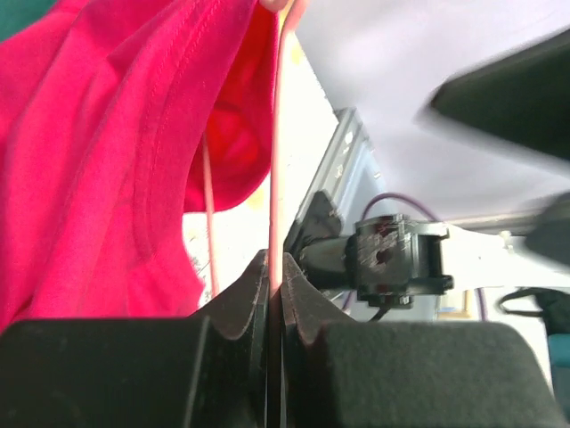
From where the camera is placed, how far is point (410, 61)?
0.487 metres

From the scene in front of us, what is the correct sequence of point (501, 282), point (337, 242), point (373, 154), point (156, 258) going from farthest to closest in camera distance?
point (373, 154) > point (337, 242) > point (501, 282) > point (156, 258)

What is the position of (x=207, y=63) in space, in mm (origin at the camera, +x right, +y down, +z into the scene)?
(-30, -67, 151)

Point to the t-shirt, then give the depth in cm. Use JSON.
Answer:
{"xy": [98, 160], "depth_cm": 15.3}

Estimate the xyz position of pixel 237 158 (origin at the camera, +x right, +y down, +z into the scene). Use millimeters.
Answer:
(-24, -35, 210)

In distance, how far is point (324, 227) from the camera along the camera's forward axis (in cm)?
44.9

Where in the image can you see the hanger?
(276, 160)

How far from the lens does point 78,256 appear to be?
0.147 meters

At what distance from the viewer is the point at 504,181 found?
0.582m

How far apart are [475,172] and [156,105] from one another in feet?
1.911

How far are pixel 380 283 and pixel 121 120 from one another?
254 mm

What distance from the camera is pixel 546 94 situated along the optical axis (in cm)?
10.5

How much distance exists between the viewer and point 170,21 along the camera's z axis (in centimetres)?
14.2

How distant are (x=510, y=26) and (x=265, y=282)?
1.614 feet

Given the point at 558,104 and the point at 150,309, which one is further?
the point at 150,309

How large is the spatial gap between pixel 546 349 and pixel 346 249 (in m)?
2.223

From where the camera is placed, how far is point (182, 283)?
211 millimetres

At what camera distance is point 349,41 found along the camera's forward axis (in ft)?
1.612

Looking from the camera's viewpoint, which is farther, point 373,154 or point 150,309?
point 373,154
